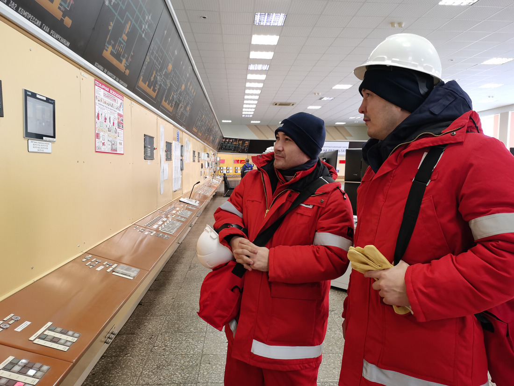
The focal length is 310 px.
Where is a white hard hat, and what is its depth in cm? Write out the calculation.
Location: (405, 55)
Edges: (355, 67), (438, 56)
Apparent span = √((438 - 355)² + (67 - 56)²) = 84 px
True span ≈ 28.4 cm
Depth = focal length · true span / apparent span = 310 · 28.4 / 84 = 104.8 cm
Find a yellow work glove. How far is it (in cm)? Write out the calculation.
Location: (370, 264)
Edges: (356, 246), (411, 312)
Apparent span = √((411 - 356)² + (312 - 246)²) = 86 px
True span ≈ 27.2 cm
Depth = focal length · true span / apparent span = 310 · 27.2 / 86 = 98.0 cm
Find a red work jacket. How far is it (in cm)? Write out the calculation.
Location: (291, 267)
Edges: (282, 369), (297, 173)
Apparent span = √((297 - 282)² + (369 - 173)²) = 197 px
True span ≈ 80.6 cm
Depth = focal length · true span / apparent span = 310 · 80.6 / 197 = 126.8 cm
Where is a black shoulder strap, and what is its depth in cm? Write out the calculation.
Location: (416, 200)
Edges: (394, 264), (434, 147)
Apparent span = √((434 - 394)² + (264 - 147)²) = 124 px
True span ≈ 38.2 cm
Depth = focal length · true span / apparent span = 310 · 38.2 / 124 = 95.5 cm
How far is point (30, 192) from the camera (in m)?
1.34
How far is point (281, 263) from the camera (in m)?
1.21
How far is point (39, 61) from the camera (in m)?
1.37
